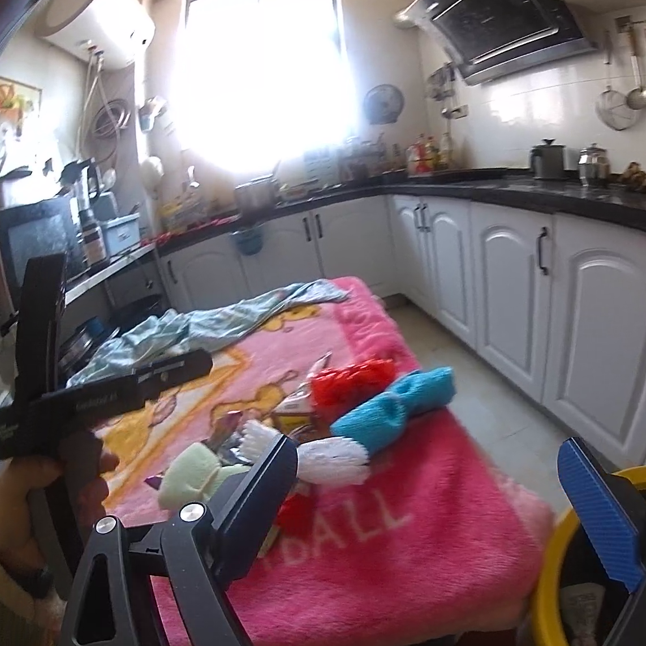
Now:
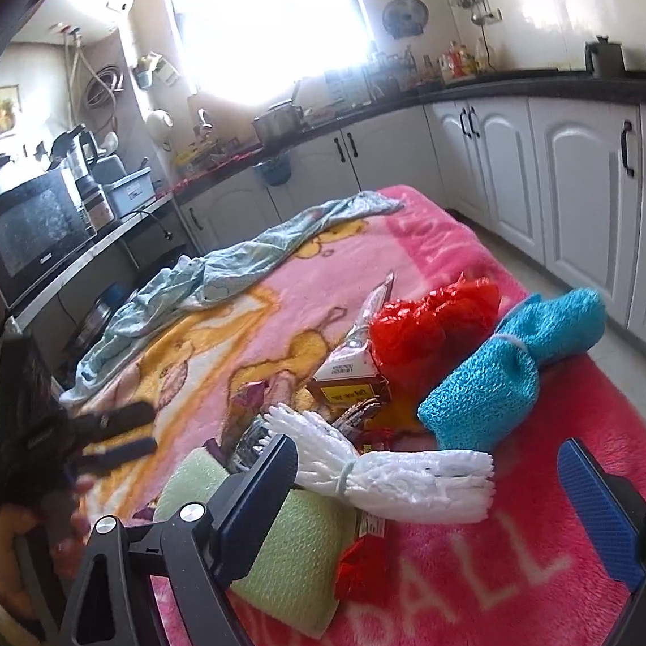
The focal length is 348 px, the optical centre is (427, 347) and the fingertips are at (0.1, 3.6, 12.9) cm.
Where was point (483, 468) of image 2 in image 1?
[359, 454]
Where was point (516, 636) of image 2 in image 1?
[377, 557]
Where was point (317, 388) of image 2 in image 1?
[275, 417]
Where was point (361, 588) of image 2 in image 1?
[289, 527]
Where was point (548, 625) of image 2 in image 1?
[396, 552]
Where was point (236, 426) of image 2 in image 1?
[219, 437]
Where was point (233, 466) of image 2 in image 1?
[220, 460]
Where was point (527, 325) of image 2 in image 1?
[404, 387]
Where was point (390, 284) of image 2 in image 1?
[328, 358]
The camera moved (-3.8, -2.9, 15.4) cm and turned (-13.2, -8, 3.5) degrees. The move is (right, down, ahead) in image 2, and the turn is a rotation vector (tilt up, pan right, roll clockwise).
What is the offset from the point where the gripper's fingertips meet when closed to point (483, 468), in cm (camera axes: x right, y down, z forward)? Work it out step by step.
Same point in image 1: (359, 454)
Lens distortion: small
Corrected for the turn = (359, 454) rotated by (13.2, 8, -3.5) degrees = (414, 372)
Parallax in y = 372 - 468 = -96 px
Pixels from centre = 372 - 347 = 25 px
Depth = (focal length · move down - pixels from centre · move ahead) / parallax = (348 · (-2.9) - 25 · 15.4) / (-96) = (-1009.2 - 385) / (-96) = -1394.2 / (-96) = 14.5 cm
Right of the camera ≈ 2.5 cm
Down from the camera ≈ 5.3 cm
Offset = (right, down, depth) - fingertips = (2.5, 5.3, 14.5) - (0.1, 3.6, 12.9) = (2.4, 1.7, 1.6) cm
Would the fingertips close on that exact spot? no
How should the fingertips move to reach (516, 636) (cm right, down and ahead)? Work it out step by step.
Same point in image 1: (377, 557)
Lens distortion: too large to triangulate
Estimated depth ≈ 11.9 cm
Right of the camera ≈ 4.2 cm
Down from the camera ≈ 13.8 cm
Offset = (right, down, depth) - fingertips = (4.2, 13.8, 11.9) - (0.1, 3.6, 12.9) = (4.1, 10.2, -1.0) cm
Would the fingertips close on that exact spot? no
